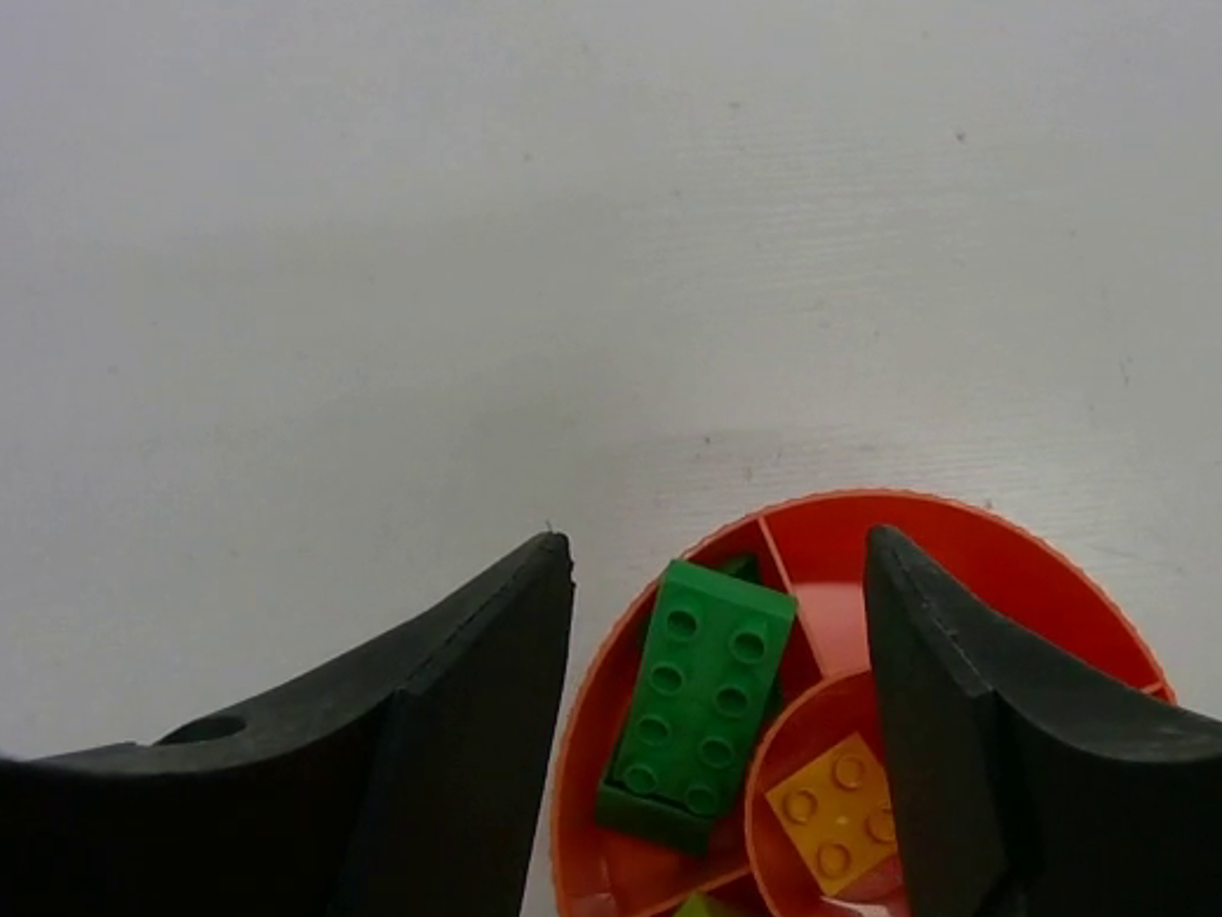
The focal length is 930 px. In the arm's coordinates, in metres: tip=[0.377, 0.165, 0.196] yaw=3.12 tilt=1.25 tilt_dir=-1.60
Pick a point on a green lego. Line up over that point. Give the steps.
Green lego: at (715, 636)
Going straight down, the gripper lands at: (727, 622)
Offset right in the image ≈ -0.003 m
Offset up in the image ≈ -0.002 m
Image right, in the arm's axes = (cos(yaw), sin(yaw)) = (cos(3.12), sin(3.12)) = (-1.000, 0.022)
Image up, in the arm's axes = (-sin(yaw), cos(yaw)) = (-0.022, -1.000)
Move = offset right · image right + offset up · image up = -0.003 · (-1.000, 0.022) + (-0.002) · (-0.022, -1.000) = (0.003, 0.002) m
New position = tip + move = (0.377, 0.165) + (0.003, 0.002) = (0.380, 0.167) m
Length of the move = √(0.003² + 0.002²) = 0.004 m
Lined up before the move (within 0.02 m)? 0.004 < 0.02, so yes
